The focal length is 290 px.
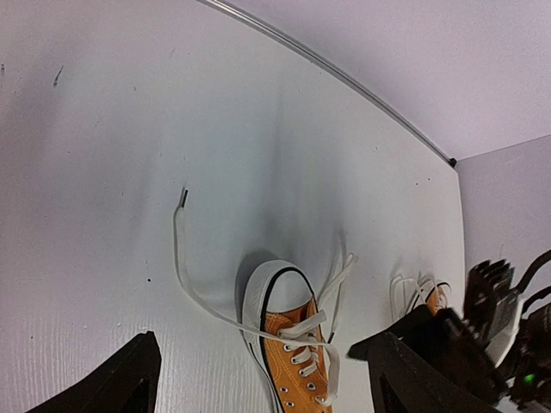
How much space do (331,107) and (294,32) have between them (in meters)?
0.147

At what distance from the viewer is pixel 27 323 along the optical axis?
17.0 centimetres

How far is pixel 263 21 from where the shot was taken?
16.21 inches

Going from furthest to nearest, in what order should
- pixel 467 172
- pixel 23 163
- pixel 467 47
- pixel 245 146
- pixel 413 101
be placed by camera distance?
pixel 467 172 → pixel 413 101 → pixel 467 47 → pixel 245 146 → pixel 23 163

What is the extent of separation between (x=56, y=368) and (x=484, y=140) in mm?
990

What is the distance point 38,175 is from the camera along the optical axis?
7.83 inches

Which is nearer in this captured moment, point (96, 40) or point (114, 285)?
point (114, 285)

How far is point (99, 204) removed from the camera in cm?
22.9

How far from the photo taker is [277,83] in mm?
385

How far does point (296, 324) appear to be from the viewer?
10.48 inches

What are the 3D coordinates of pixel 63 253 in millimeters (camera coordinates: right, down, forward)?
(-172, 44, 202)

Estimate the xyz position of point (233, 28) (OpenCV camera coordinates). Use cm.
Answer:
(-4.8, -24.0, 35.9)

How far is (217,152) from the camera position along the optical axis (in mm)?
309

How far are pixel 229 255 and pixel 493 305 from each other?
0.784 ft

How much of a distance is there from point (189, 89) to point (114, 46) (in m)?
0.100

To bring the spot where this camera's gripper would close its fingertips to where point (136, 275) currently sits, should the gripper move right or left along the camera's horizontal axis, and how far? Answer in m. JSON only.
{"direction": "left", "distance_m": 0.117}

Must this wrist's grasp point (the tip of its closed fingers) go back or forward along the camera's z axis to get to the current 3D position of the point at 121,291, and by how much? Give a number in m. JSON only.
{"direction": "forward", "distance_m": 0.132}

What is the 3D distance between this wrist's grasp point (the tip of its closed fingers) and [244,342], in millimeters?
215

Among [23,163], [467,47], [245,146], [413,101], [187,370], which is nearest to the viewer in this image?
[23,163]

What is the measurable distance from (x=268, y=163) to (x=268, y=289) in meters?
0.152

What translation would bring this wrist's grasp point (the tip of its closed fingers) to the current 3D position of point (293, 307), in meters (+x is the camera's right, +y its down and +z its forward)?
(0.024, 0.052, 0.179)

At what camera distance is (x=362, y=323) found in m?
0.395

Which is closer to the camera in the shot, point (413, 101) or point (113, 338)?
point (113, 338)

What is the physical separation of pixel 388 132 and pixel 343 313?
1.186 feet

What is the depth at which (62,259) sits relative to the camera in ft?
0.659

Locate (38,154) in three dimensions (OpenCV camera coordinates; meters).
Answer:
(-0.202, -0.041, 0.201)

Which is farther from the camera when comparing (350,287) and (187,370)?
(350,287)
